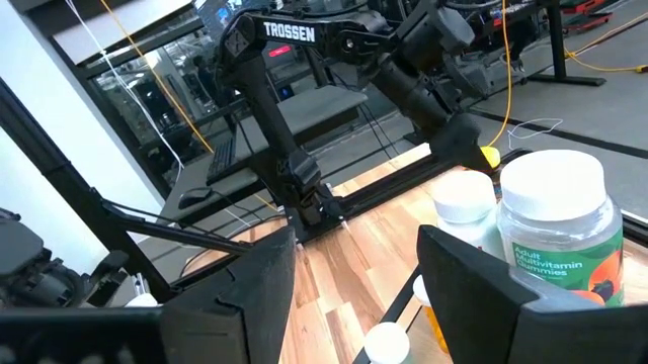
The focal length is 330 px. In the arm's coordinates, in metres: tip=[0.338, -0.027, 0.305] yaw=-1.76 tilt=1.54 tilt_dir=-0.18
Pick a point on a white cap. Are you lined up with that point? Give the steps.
White cap: at (552, 180)
Spot straight below the gripper: below the image
Gap right in the image ≈ 0.100 m
Gap up in the image ≈ 0.074 m
Image right, in the arm's axes = (cos(yaw), sin(yaw)) = (cos(-1.76), sin(-1.76)) = (-0.188, -0.982)
Image up, in the arm's axes = (-sin(yaw), cos(yaw)) = (0.982, -0.188)
Move = gap right * image right + gap up * image up = 0.100 * (-0.188, -0.982) + 0.074 * (0.982, -0.188) = (0.054, -0.112) m
Goal = tip + move = (0.338, -0.027) + (0.054, -0.112) = (0.392, -0.139) m
Distance to move = sqrt(0.054^2 + (-0.112)^2) = 0.124 m
Lined up (within 0.02 m)? 0.124 >= 0.02, so no
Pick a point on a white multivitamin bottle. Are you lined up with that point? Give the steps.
White multivitamin bottle: at (464, 198)
Spot straight below the gripper: below the image
Gap right in the image ≈ 0.061 m
Gap up in the image ≈ 0.118 m
Image right, in the arm's axes = (cos(yaw), sin(yaw)) = (cos(-1.76), sin(-1.76)) = (-0.188, -0.982)
Image up, in the arm's axes = (-sin(yaw), cos(yaw)) = (0.982, -0.188)
Move = gap right * image right + gap up * image up = 0.061 * (-0.188, -0.982) + 0.118 * (0.982, -0.188) = (0.104, -0.082) m
Goal = tip + move = (0.338, -0.027) + (0.104, -0.082) = (0.442, -0.109) m
Distance to move = sqrt(0.104^2 + (-0.082)^2) = 0.132 m
Lined up (within 0.02 m)? 0.132 >= 0.02, so no
